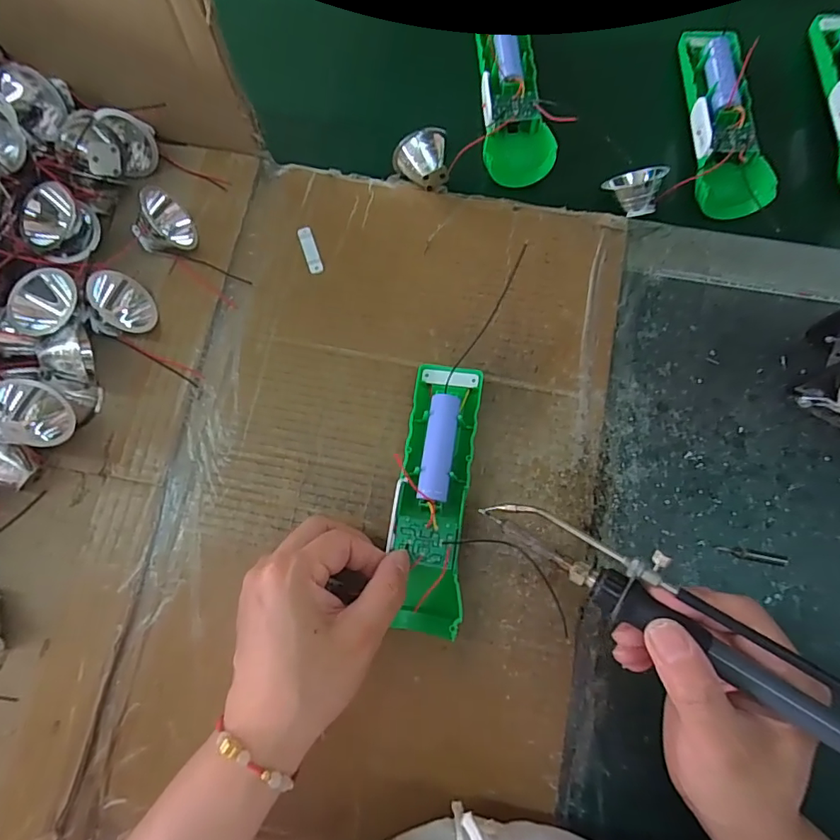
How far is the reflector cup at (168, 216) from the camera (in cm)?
33.0
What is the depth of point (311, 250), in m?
0.349
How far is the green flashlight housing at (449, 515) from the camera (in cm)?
30.0
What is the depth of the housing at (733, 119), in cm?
35.9
